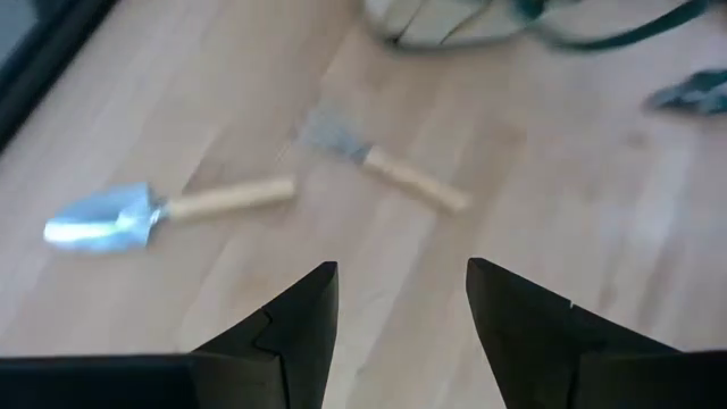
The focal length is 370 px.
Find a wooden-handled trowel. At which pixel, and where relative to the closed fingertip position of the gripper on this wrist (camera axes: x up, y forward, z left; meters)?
(170, 209), offset (0.018, 0.159, 0.154)

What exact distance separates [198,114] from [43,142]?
0.104m

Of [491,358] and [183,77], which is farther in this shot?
[183,77]

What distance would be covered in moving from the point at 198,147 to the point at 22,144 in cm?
11.3

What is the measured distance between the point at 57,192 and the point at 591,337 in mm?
320

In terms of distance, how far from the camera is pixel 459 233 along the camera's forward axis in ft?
1.058

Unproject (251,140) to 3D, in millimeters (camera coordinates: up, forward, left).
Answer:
(53, 288, 90)

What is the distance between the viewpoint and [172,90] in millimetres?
278

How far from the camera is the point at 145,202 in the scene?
261mm

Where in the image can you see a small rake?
[381, 170]

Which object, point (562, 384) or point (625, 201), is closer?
point (562, 384)

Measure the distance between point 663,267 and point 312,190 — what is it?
36.2 cm

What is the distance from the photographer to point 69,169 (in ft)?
0.841

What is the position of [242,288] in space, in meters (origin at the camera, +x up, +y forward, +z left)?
(-0.060, 0.276, 0.093)

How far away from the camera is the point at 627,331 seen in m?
0.063

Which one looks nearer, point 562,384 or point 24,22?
point 562,384

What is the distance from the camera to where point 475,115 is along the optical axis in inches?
13.28

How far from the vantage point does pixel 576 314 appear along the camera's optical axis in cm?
7.0

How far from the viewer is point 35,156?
0.252m
